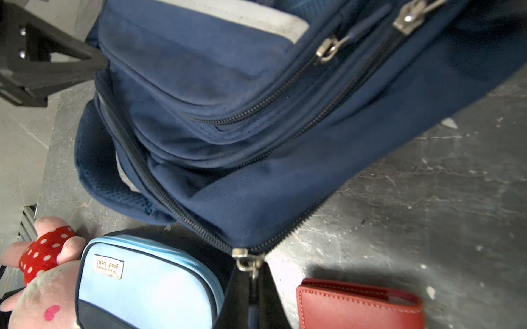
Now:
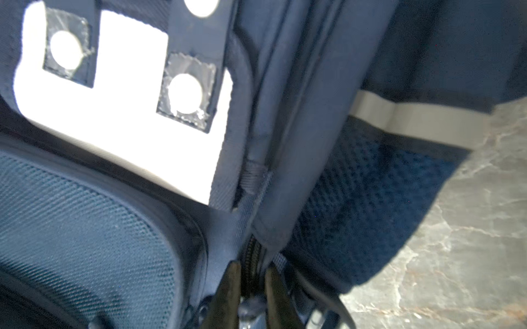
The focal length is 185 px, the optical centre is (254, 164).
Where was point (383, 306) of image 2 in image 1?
out of view
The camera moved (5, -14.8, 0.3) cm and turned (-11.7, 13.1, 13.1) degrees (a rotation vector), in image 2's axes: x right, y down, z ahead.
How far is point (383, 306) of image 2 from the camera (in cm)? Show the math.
Match in image 1: out of view, so can't triangulate
Estimated depth ~ 12.7 cm
